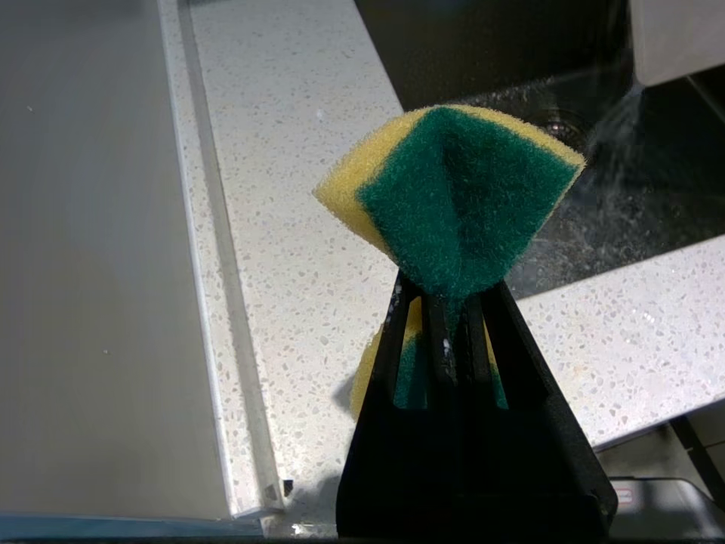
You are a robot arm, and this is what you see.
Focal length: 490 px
I need the actual distance from the point at (257, 261) to the point at (688, 351), not the on-screen one.
a: 12.6 centimetres
b: 29.1 centimetres
c: 44.1 centimetres
d: 19.2 centimetres
b
What depth does the camera see the point at (569, 75) at?
a: 70.4 centimetres
b: 7.1 centimetres
c: 32.8 centimetres
d: 15.3 centimetres
a
In this image, is the point at (176, 159) over 10 centimetres away from the camera?
a: Yes
b: No
a
For this image, determine the depth of the point at (257, 261).
a: 35.0 centimetres
b: 16.8 centimetres
a
Depth to the point at (223, 125), please.
a: 13.1 centimetres
b: 23.2 centimetres
c: 41.0 centimetres
d: 7.4 centimetres
c
Which is the far one, the point at (205, 292) or the point at (279, 255)?
a: the point at (279, 255)
b: the point at (205, 292)
a
Estimate how far from the lens the point at (688, 351) is.
a: 47.5 centimetres
b: 121.7 centimetres
c: 76.0 centimetres
d: 29.7 centimetres
d
How far is the point at (205, 292) from the point at (279, 255)?
a: 3.7 centimetres
b: 7.1 centimetres
b
